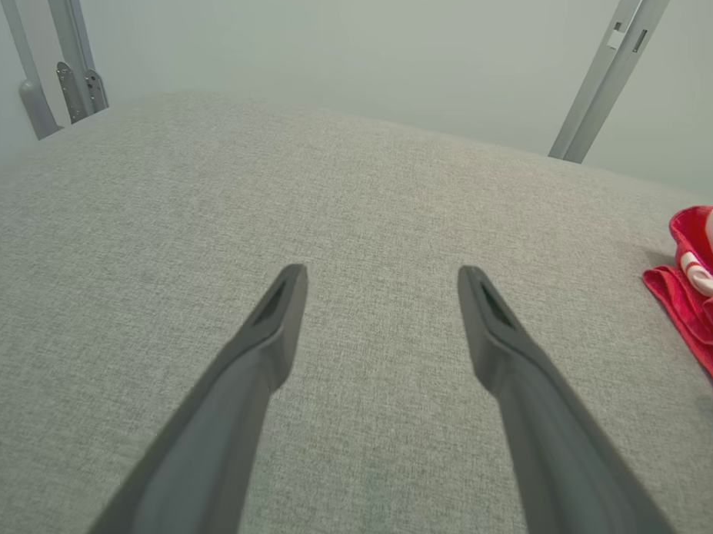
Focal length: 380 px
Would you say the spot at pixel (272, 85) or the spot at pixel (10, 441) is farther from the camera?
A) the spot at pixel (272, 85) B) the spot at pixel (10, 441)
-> A
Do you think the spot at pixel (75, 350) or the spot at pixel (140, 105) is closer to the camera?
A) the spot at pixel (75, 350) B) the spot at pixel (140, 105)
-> A
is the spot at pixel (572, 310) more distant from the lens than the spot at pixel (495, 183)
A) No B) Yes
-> A
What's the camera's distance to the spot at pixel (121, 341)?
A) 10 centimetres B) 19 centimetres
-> B
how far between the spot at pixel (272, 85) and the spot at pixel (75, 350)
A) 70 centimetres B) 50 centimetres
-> A
